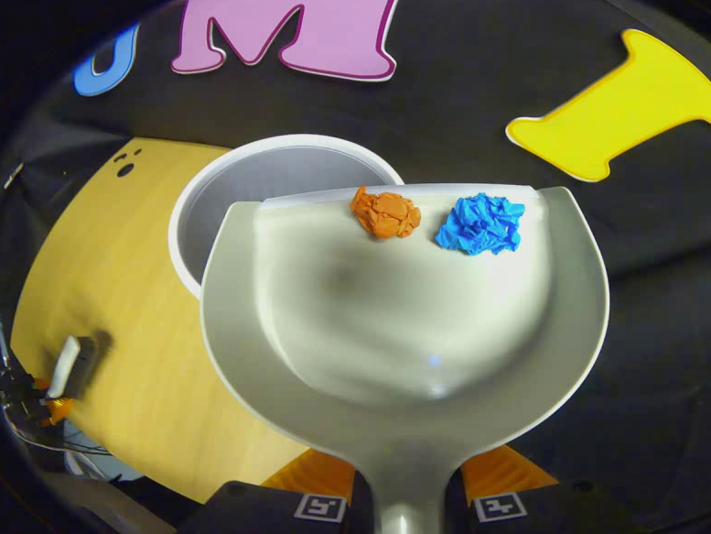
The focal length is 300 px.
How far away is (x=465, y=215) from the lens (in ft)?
0.536

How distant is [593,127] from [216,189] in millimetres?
418

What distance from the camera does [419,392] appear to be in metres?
0.142

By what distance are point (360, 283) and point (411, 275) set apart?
3.0 centimetres

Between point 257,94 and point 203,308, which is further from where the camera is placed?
point 257,94

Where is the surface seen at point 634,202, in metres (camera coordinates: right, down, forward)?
(0.387, -0.123, 0.268)

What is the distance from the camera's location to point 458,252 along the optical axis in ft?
0.559

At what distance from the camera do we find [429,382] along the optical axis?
5.72 inches

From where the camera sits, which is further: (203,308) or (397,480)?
(203,308)

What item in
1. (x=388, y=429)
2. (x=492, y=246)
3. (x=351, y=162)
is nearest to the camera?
(x=388, y=429)

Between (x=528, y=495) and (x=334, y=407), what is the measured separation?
0.107 meters

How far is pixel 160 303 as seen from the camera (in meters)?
0.432

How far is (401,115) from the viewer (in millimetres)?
341

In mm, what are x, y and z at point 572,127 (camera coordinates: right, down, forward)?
(230, -191, 229)

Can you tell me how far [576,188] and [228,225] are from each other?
16.65 inches

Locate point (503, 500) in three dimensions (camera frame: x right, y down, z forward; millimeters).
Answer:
(39, 76, 50)

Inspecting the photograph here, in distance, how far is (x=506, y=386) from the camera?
0.123 metres

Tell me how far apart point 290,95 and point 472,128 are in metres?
0.259

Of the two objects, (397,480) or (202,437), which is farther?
(202,437)

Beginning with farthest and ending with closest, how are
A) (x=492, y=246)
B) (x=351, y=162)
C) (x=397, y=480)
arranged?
(x=351, y=162) → (x=492, y=246) → (x=397, y=480)

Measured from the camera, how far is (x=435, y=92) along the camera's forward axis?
0.282m

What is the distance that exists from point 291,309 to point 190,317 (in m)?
0.351

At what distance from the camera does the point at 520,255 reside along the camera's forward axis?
0.162m
